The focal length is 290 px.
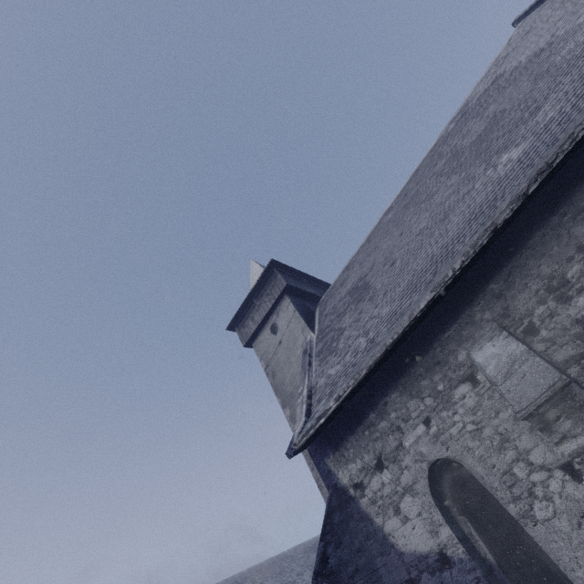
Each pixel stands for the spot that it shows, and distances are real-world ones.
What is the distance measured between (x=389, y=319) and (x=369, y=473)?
3.12m

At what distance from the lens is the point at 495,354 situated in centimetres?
435

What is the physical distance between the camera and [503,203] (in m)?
5.05

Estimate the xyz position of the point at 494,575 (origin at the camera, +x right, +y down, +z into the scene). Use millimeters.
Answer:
(2993, 4196, 4324)

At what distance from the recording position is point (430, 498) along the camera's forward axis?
4906 millimetres

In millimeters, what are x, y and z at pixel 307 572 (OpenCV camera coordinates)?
(1079, 20105, 20922)

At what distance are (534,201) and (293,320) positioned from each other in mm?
8746

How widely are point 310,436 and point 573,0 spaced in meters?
12.2

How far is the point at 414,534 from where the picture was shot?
4945 millimetres

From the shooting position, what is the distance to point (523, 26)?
945 cm

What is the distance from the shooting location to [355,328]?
7.97 metres

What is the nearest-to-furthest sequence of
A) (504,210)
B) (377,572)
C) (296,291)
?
(504,210) → (377,572) → (296,291)

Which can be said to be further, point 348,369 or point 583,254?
point 348,369

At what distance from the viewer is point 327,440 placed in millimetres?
6645

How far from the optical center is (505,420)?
4438mm

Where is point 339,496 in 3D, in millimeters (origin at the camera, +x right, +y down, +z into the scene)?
(970, 4146, 5910)

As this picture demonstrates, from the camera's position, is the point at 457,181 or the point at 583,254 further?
the point at 457,181

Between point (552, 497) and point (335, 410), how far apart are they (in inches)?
132

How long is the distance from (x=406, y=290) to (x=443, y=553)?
4.60 metres

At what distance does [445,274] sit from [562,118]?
3363 mm

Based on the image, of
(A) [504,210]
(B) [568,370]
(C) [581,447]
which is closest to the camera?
(C) [581,447]

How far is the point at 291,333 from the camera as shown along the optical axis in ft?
39.5

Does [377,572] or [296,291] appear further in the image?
[296,291]
